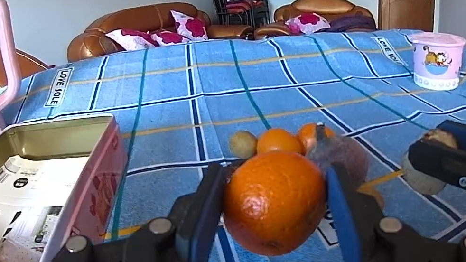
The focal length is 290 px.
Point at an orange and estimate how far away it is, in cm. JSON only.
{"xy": [274, 197], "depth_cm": 9.9}
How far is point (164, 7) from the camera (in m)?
3.053
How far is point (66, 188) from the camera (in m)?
0.204
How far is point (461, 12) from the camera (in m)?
3.132
